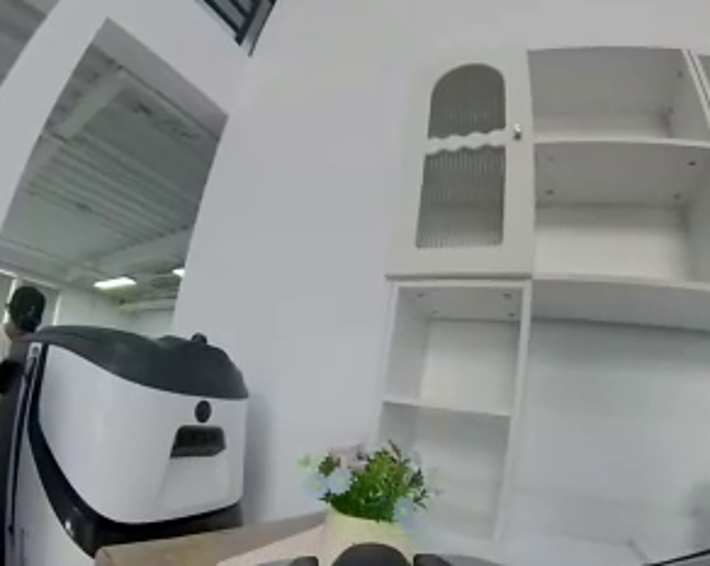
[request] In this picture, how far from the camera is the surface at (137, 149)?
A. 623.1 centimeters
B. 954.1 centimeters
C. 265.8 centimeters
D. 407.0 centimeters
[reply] C
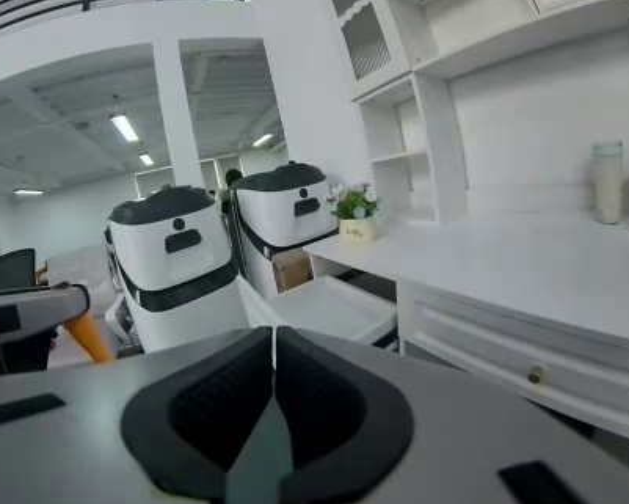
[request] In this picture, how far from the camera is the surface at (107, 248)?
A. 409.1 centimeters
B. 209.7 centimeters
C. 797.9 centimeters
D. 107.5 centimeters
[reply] D
